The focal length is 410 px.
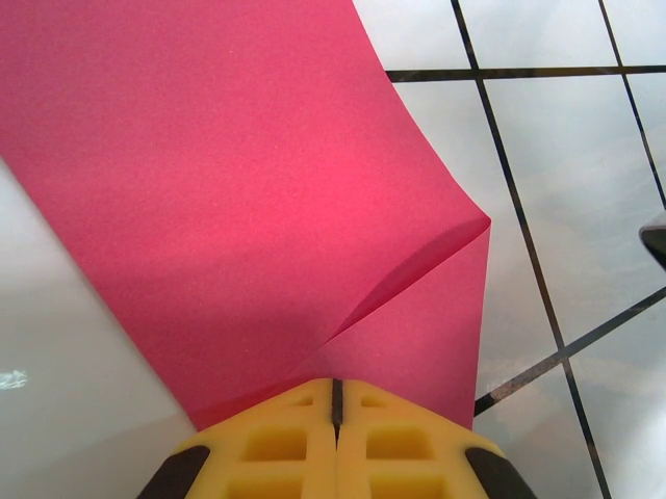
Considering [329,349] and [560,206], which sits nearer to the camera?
[329,349]

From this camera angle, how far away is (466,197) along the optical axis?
0.423 ft

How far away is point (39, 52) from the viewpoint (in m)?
0.081

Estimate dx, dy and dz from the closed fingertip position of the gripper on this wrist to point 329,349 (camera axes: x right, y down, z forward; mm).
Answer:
(-2, -11, 5)

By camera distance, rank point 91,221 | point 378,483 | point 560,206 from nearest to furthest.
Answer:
point 378,483 → point 91,221 → point 560,206

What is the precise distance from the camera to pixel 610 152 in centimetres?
17.3

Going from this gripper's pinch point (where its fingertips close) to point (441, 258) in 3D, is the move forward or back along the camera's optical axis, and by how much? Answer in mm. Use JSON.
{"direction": "forward", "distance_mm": 26}

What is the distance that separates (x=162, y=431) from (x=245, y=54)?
0.289 ft

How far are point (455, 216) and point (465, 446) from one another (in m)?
0.076

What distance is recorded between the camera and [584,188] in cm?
16.0

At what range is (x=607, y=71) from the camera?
0.183 metres

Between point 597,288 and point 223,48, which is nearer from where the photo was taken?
point 223,48

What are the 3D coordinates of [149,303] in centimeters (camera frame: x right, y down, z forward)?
(-3.7, 1.0, 8.3)

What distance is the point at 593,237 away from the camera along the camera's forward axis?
15.7 cm

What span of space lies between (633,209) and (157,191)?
18.7 centimetres

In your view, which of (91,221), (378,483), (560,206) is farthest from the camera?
(560,206)

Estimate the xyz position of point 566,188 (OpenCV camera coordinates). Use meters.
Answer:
(0.089, -0.024, 0.154)

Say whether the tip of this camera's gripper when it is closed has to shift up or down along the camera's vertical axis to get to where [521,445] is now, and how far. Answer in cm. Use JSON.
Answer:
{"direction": "down", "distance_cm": 2.4}

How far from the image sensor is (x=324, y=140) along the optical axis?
0.356 feet

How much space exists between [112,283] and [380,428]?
0.058 metres

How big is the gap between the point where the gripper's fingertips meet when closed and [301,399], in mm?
15

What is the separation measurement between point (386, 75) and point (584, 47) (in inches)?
4.53

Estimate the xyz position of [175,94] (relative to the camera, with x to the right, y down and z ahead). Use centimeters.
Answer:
(-3.5, -3.6, 9.2)

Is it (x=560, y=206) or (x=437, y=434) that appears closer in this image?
(x=437, y=434)

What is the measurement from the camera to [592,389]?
0.142 m

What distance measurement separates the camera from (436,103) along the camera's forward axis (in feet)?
0.426

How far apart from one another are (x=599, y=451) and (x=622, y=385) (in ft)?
0.091
